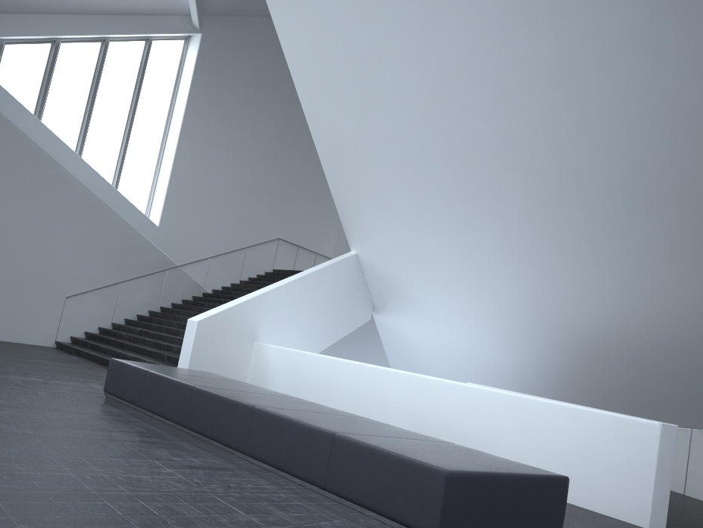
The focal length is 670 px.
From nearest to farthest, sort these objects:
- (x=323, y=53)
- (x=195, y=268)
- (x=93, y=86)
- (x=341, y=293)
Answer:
(x=323, y=53) → (x=341, y=293) → (x=93, y=86) → (x=195, y=268)

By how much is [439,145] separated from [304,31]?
340 centimetres

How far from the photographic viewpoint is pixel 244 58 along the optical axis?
21.3m

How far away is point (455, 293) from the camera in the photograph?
46.5 ft

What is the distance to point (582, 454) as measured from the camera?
7.61m

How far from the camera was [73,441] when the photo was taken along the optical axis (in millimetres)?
5792

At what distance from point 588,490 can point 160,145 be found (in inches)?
619

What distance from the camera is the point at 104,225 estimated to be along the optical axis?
17.5 meters

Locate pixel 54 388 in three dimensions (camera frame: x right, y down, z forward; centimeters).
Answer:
(-403, 168, 905)

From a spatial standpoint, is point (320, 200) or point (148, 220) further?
point (320, 200)

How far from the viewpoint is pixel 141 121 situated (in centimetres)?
1894

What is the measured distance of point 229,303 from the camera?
12.5 metres

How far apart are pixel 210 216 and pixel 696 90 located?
15647mm

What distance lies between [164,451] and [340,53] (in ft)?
26.4

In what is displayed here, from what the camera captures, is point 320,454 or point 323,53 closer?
point 320,454

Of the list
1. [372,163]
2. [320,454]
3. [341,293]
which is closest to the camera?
[320,454]

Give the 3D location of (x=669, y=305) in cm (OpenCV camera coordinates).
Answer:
(446, 58, 947)

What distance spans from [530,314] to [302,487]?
8006 millimetres

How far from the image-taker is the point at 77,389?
9360 mm

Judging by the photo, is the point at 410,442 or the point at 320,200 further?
the point at 320,200

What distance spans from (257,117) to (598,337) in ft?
46.8

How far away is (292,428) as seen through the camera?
5580 millimetres

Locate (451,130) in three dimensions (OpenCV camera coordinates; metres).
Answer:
(1.60, -2.14, 10.79)
